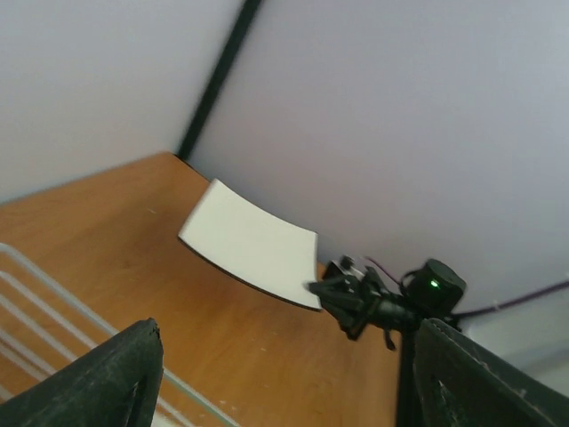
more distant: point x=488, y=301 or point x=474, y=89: Point x=488, y=301.
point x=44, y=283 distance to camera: 0.46 meters.
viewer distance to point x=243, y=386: 0.49 meters.
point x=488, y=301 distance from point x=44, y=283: 0.85 meters.
